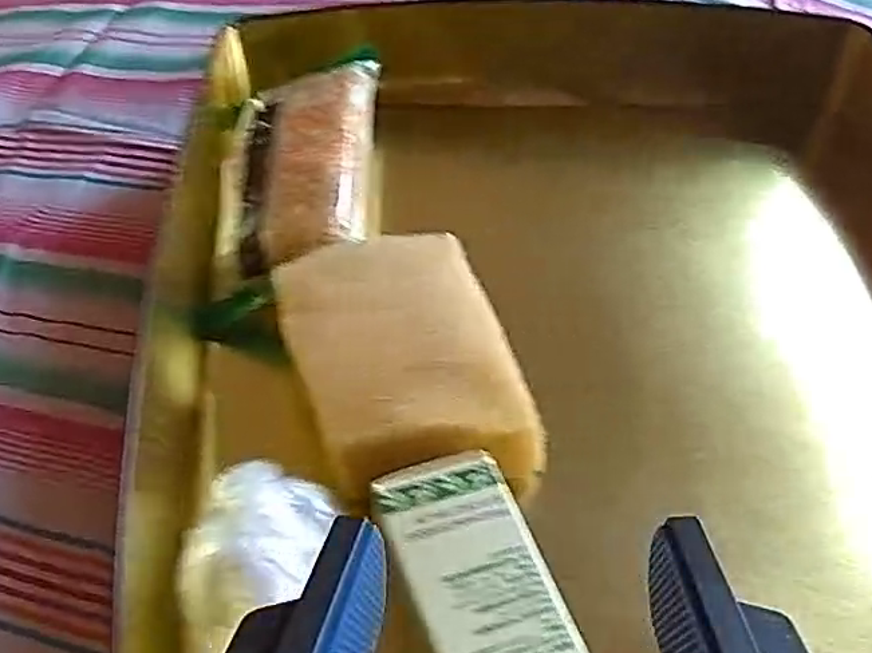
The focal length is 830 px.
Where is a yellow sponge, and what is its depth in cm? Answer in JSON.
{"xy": [395, 341], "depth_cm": 21.4}
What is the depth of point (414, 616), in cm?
17.2
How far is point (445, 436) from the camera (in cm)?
20.1
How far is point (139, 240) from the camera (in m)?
0.281
